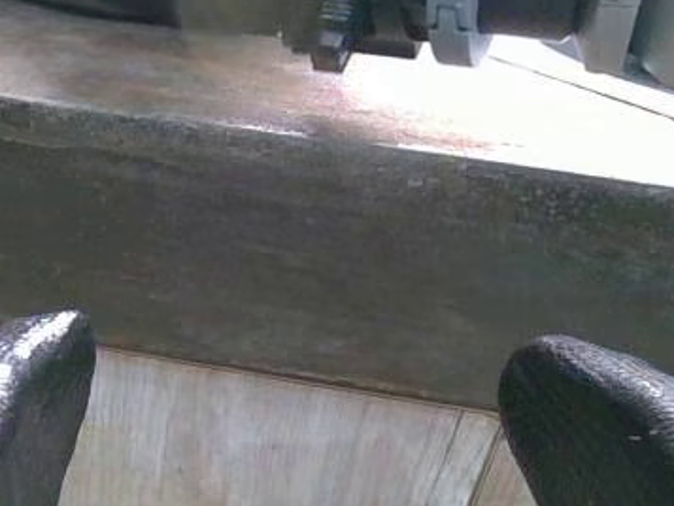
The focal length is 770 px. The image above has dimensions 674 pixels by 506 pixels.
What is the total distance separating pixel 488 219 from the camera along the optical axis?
0.670 ft

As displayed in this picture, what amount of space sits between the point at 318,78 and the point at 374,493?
15.1cm

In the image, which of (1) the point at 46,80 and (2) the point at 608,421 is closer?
(2) the point at 608,421

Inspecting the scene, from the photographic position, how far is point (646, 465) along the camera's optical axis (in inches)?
2.96

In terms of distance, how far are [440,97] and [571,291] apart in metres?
0.071

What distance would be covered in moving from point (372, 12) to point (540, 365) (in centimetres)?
11.9

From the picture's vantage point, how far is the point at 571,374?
0.091m

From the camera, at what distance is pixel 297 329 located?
0.223 metres

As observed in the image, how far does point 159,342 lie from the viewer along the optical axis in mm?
228

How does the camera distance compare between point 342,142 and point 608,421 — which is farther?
point 342,142

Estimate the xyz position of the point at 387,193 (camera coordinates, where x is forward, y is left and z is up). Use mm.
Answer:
(201, -12, 15)

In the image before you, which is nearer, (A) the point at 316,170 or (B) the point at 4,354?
(B) the point at 4,354

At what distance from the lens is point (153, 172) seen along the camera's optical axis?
200 millimetres

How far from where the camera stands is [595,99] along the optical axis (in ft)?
0.849

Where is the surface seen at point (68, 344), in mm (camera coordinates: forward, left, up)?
(87, 32, -11)

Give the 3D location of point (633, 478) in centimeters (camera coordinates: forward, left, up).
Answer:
(7.7, -2.8, -2.2)

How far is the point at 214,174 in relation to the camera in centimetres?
20.0

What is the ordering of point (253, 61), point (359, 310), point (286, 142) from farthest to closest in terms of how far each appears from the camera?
point (253, 61), point (359, 310), point (286, 142)

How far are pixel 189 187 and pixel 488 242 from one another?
0.262 feet

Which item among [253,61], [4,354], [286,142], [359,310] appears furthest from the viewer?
[253,61]

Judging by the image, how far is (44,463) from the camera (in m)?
0.079

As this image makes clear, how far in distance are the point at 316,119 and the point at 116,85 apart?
5.7 centimetres

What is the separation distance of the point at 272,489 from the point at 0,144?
16.1 cm
